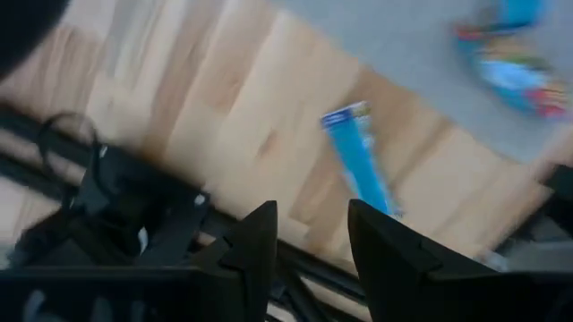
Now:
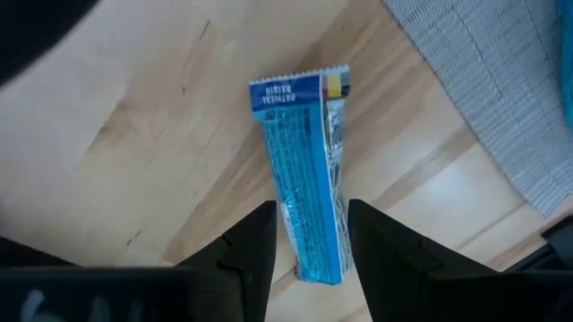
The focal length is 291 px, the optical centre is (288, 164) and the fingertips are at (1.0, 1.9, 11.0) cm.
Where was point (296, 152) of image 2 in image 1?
[347, 144]
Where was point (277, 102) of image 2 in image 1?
[335, 122]
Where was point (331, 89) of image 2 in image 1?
[361, 111]
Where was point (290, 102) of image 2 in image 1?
[341, 121]
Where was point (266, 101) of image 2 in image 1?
[329, 123]
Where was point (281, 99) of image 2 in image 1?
[336, 121]
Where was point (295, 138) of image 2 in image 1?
[346, 137]
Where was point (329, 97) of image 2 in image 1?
[360, 114]
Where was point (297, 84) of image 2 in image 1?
[343, 112]
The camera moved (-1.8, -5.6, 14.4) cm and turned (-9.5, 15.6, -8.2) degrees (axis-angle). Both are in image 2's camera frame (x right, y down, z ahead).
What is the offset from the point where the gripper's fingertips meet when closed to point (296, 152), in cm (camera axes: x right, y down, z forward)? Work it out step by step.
In image 1: (347, 144)
Lens distortion: small
Without the rotation = (347, 144) rotated by (9.5, -15.6, 8.2) degrees = (273, 98)
Parallax in y = 98 - 152 = -54 px
Pixels from centre = 98 - 164 = -66 px
Depth = (focal length * move down - pixels from centre * move ahead) / parallax = (291 * (-5.6) - (-66) * 14.4) / (-54) = (-1629.6 - (-950.4)) / (-54) = -679.2 / (-54) = 12.6 cm
Right of the camera = (x - centre x) * depth / focal length = (296 - 288) * 12.6 / 291 = 0.3 cm
Down from the camera = (y - centre y) * depth / focal length = (152 - 164) * 12.6 / 291 = -0.5 cm
From the fingertips = (right, down, depth) - fingertips = (0.3, -0.5, 12.6) - (1.0, 1.9, 11.0) = (-0.7, -2.4, 1.6) cm
Between the fingers? no
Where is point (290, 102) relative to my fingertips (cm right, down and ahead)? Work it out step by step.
In image 1: (341, 121)
Lens distortion: small
Without the rotation = (341, 121) rotated by (9.5, -15.6, 8.2) degrees = (271, 74)
Parallax in y = 74 - 102 = -28 px
Pixels from centre = 74 - 164 = -90 px
Depth = (focal length * move down - pixels from centre * move ahead) / parallax = (291 * (-5.6) - (-90) * 14.4) / (-28) = (-1629.6 - (-1296)) / (-28) = -333.6 / (-28) = 11.9 cm
Right of the camera = (x - centre x) * depth / focal length = (290 - 288) * 11.9 / 291 = 0.1 cm
Down from the camera = (y - centre y) * depth / focal length = (102 - 164) * 11.9 / 291 = -2.5 cm
From the fingertips = (right, down, depth) - fingertips = (0.1, -2.5, 11.9) - (1.0, 1.9, 11.0) = (-0.9, -4.4, 0.9) cm
Between the fingers? no
